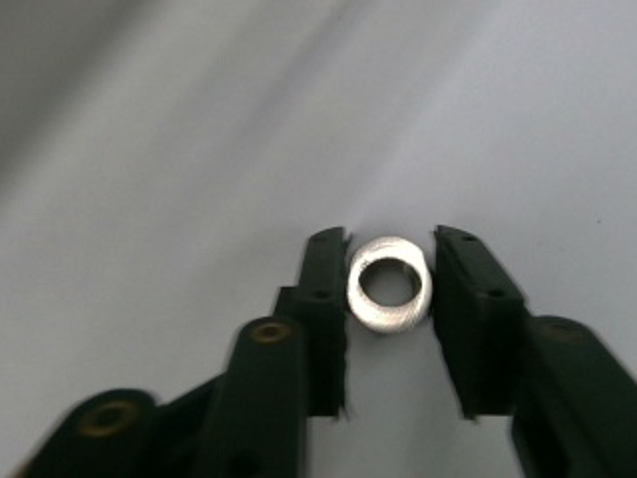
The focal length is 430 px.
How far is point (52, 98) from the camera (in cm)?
12.5
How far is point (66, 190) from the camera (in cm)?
12.1
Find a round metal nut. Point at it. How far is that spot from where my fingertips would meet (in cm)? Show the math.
Where the fingertips would meet: pixel (384, 267), depth ≈ 11.4 cm
Round metal nut: pixel (389, 319), depth ≈ 9.0 cm
Forward = object depth − fingertip depth = 9.0 − 11.4 = -2.4 cm
Right of the fingertips ≈ -0.1 cm
Down from the fingertips ≈ 0.9 cm
Distance = √(forward² + right² + down²) = √((-2.4)² + (-0.1)² + 0.9²) = 2.6 cm
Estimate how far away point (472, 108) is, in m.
0.12
